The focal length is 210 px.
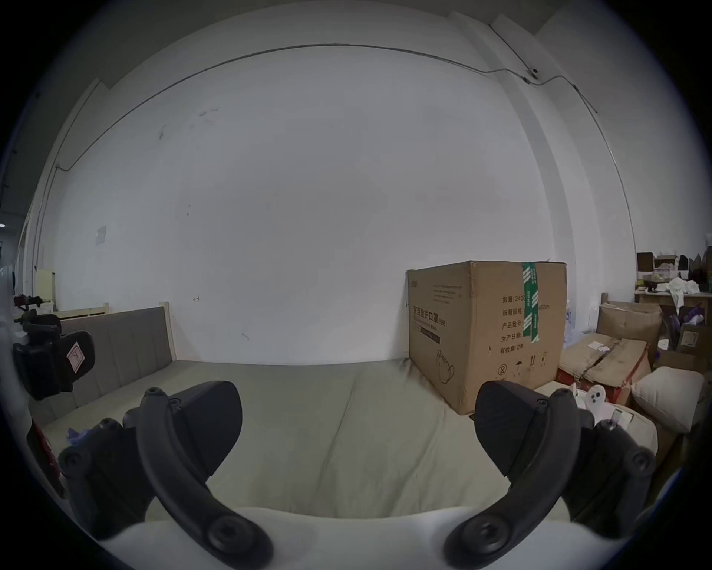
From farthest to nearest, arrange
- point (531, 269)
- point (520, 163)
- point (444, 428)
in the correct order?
point (520, 163)
point (531, 269)
point (444, 428)

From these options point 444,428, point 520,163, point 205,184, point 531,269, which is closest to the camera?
point 444,428

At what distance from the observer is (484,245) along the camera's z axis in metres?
1.197

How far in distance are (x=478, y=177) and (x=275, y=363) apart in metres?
1.778

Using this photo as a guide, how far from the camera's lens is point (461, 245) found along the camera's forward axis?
3.886 feet

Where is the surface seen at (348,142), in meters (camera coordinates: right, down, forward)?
(-0.046, -0.889, 1.121)

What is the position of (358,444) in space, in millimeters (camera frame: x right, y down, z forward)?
(8, 434, 469)

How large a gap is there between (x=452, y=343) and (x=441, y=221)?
0.802m

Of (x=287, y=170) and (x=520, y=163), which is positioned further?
(x=520, y=163)

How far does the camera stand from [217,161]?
1.048 metres

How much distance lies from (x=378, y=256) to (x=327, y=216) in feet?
1.177

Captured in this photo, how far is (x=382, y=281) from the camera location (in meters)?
1.149

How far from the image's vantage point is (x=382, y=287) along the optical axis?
1.150 meters

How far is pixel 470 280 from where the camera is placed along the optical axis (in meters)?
0.551

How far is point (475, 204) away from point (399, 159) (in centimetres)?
58.1

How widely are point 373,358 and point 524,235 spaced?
140.9 centimetres

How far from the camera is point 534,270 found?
1.830 feet

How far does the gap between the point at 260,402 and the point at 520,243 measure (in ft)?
6.004

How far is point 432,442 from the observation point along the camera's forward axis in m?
0.443

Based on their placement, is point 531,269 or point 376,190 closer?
point 531,269

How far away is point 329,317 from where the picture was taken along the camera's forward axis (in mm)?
1125

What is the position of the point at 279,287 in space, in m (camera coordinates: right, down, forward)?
(-0.417, 0.014, 1.100)

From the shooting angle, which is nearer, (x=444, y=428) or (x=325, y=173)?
(x=444, y=428)
